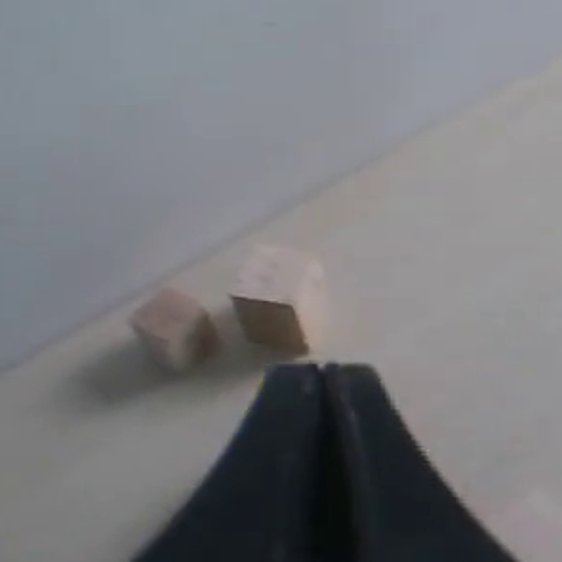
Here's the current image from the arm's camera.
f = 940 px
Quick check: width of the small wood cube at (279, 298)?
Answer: 6.9cm
